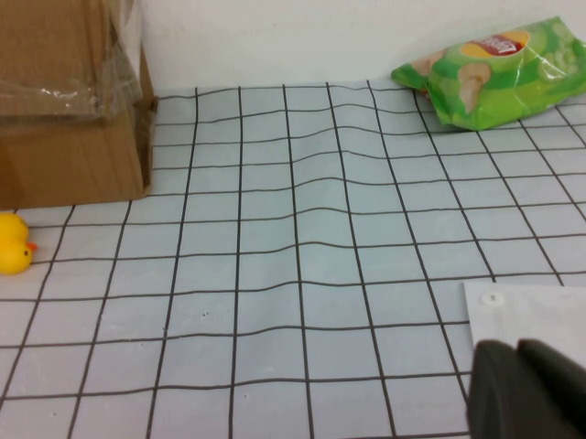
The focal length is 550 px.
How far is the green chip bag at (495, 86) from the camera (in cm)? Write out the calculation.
Real size ≈ 9.1 cm
Edges: (482, 38), (506, 122)
Size in pixels = √((506 - 482)² + (122 - 38)²) = 87 px
Depth = focal length · real size / size in pixels = 550 · 9.1 / 87 = 57.5 cm
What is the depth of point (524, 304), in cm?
42.8
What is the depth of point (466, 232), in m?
0.486
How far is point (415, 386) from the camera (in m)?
0.378
